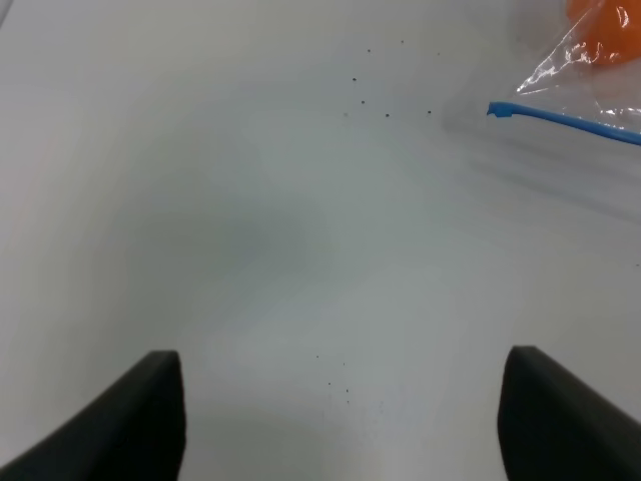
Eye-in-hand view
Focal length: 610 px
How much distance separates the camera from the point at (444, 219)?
Roughly 43.3 centimeters.
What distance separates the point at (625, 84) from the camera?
49.4 centimeters from the camera.
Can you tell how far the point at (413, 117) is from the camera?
Close to 48.3 centimeters.
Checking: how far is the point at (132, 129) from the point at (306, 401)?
Approximately 25.8 centimeters.
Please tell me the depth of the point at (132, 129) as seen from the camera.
The depth is 48.4 centimeters.
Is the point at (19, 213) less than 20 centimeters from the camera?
No
